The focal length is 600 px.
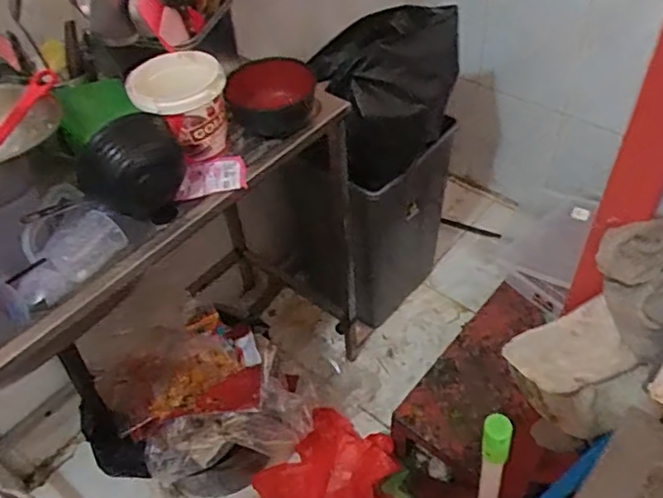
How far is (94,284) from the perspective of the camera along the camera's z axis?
0.731 metres

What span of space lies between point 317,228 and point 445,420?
558mm

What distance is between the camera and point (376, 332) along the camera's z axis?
1522 millimetres

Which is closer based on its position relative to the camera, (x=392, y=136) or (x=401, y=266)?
(x=392, y=136)

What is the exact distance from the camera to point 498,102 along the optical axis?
1.524 m

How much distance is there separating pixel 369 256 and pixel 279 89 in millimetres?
677

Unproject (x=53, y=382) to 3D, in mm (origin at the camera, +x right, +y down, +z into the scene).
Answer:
(-537, 258, 1157)

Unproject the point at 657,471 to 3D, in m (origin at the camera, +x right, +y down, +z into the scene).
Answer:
(0.276, 0.189, 0.508)

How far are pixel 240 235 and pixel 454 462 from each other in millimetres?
725

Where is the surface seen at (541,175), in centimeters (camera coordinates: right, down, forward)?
(57.0, -19.8, 162.4)

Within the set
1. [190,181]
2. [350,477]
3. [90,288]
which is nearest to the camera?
[90,288]

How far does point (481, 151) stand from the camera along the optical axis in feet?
5.971

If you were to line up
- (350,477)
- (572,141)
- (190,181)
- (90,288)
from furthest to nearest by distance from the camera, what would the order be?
1. (572,141)
2. (350,477)
3. (190,181)
4. (90,288)

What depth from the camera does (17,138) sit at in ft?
2.615

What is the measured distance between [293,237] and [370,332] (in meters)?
0.313

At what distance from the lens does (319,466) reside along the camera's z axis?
1270 millimetres

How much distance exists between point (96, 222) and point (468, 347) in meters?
0.824

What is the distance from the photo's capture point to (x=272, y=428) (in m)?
1.058

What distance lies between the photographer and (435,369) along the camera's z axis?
1264mm

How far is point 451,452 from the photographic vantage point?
1.139 m

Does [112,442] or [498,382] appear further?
[498,382]

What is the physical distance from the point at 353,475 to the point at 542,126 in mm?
967

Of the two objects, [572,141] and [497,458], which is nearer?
[497,458]
